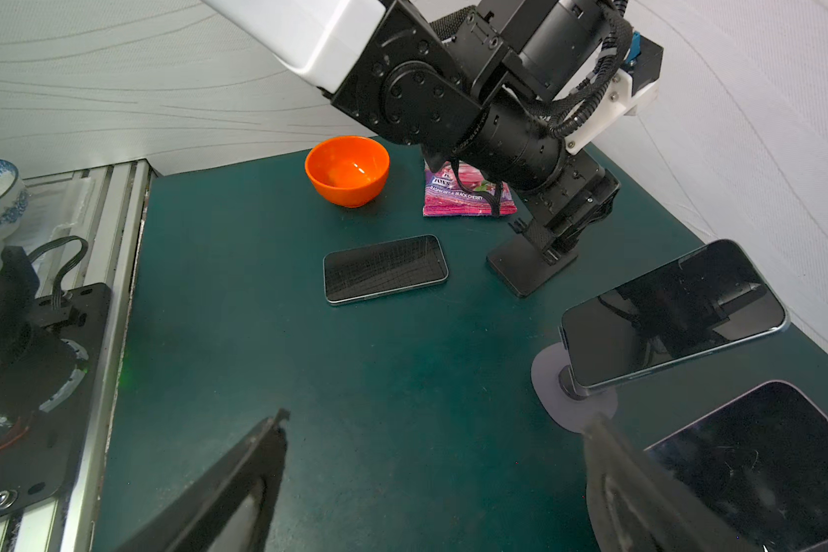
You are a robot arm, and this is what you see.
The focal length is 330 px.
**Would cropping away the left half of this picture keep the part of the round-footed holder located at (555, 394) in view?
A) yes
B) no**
A) yes

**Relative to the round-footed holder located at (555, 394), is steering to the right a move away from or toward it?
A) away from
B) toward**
B) toward

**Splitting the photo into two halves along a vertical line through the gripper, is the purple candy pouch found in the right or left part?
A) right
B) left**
A) right

